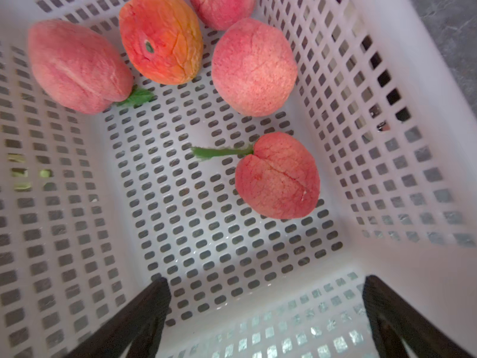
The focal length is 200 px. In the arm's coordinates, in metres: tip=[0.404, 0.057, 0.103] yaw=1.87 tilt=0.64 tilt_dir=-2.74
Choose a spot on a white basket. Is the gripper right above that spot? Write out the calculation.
White basket: at (414, 92)
Going straight down, the gripper lands at: (271, 254)
Error right in the picture ≈ 0.071 m
Error up in the picture ≈ 0.086 m
Picture right, in the arm's axes = (cos(yaw), sin(yaw)) = (cos(1.87), sin(1.87)) = (-0.295, 0.956)
Picture up, in the arm's axes = (-sin(yaw), cos(yaw)) = (-0.956, -0.295)
Move = error right × picture right + error up × picture up = 0.071 × (-0.295, 0.956) + 0.086 × (-0.956, -0.295) = (-0.103, 0.043) m
Goal = tip + move = (0.404, 0.057) + (-0.103, 0.043) = (0.301, 0.100) m
Distance to move = √((-0.103)² + 0.043²) = 0.112 m
Lined up (within 0.02 m)? 0.112 ≥ 0.02, so no
